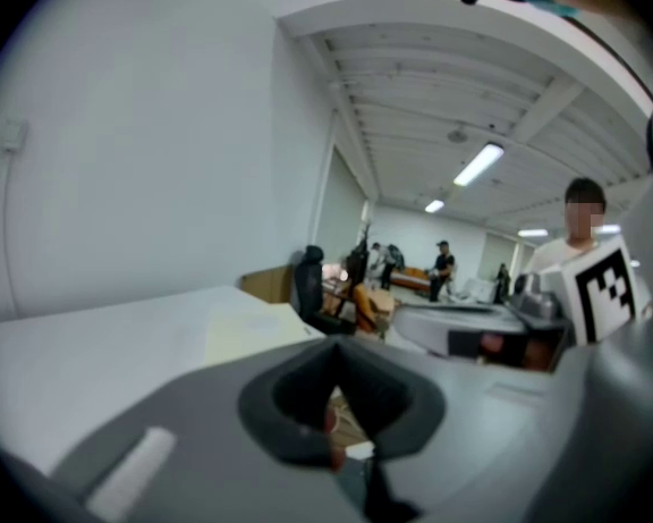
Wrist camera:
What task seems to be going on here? Unclear; the gripper is over a work surface
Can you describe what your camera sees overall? A dark gripper is in front of a pale work surface, with a plain white wall on the left. Beyond it is a large room with a white ceiling, strip lights, a black chair and several people. On the right, a person stands behind a white object with a black-and-white square marker on it.
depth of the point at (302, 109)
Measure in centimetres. Roughly 104 cm.
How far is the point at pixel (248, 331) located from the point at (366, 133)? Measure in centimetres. Roughly 270 cm.
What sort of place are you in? A large indoor workspace with white walls
